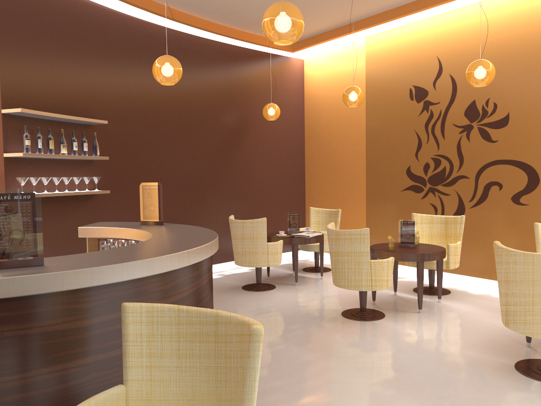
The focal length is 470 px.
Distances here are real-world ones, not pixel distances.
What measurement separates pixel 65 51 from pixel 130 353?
15.4ft

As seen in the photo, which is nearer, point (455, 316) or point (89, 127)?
point (455, 316)

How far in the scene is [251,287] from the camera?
6.51 m

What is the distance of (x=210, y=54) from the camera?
7.65 meters

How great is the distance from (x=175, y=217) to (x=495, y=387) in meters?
5.03

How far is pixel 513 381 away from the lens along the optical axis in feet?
11.5

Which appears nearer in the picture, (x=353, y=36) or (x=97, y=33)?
(x=97, y=33)

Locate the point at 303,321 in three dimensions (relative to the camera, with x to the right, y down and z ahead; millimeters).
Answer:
(355, 1269, 5033)

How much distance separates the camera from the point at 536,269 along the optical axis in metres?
3.35

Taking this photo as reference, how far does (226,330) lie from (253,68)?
6.97 meters

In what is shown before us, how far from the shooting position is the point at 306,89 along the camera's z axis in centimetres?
905

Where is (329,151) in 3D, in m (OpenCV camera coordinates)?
(1.09, -0.95, 8.66)

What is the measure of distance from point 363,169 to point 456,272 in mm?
2297

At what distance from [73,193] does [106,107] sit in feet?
4.52

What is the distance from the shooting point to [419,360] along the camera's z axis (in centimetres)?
392

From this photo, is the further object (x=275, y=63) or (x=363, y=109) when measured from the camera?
(x=275, y=63)

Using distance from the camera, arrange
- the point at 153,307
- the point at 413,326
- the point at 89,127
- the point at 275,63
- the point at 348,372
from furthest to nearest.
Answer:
1. the point at 275,63
2. the point at 89,127
3. the point at 413,326
4. the point at 348,372
5. the point at 153,307

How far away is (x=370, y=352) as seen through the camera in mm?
4121

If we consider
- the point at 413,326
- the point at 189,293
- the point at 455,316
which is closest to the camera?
the point at 189,293

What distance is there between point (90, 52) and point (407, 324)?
4.97 metres

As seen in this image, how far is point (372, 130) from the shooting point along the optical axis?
787 centimetres

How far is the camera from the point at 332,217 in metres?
7.89

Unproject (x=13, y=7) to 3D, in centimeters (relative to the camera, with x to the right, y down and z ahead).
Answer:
(-270, -205, 491)
